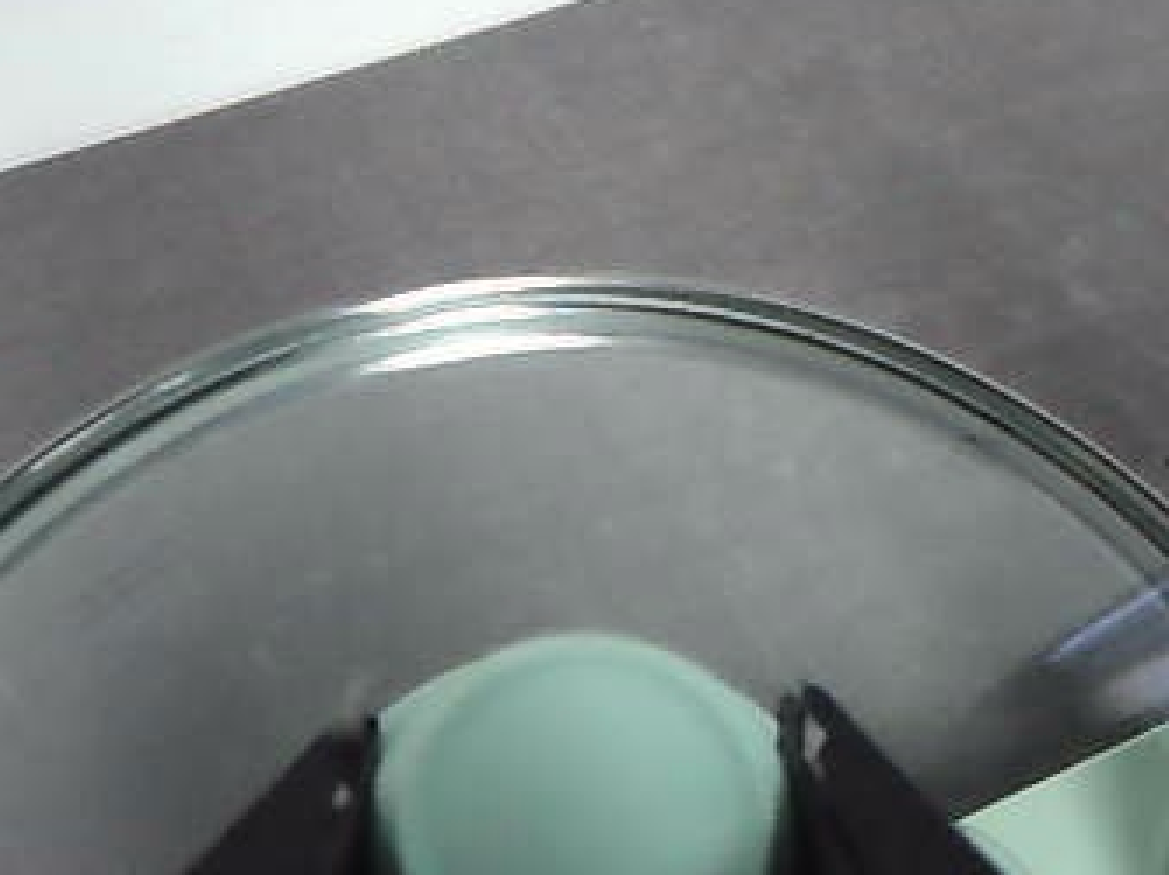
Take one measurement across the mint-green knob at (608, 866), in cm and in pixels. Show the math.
Physical size: about 2.6 cm
Endpoints: (379, 866), (778, 866)
Apparent size = 778 - 379 = 399 px
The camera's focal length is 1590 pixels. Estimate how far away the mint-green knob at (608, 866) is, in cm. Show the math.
Depth = focal length * physical size / apparent size = 1590 * 2.6 / 399 = 10.4 cm
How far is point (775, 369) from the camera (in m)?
0.181
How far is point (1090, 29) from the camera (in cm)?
64.5
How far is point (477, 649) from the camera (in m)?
0.173
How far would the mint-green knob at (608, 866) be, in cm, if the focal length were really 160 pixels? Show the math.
Depth = focal length * physical size / apparent size = 160 * 2.6 / 399 = 1.0 cm
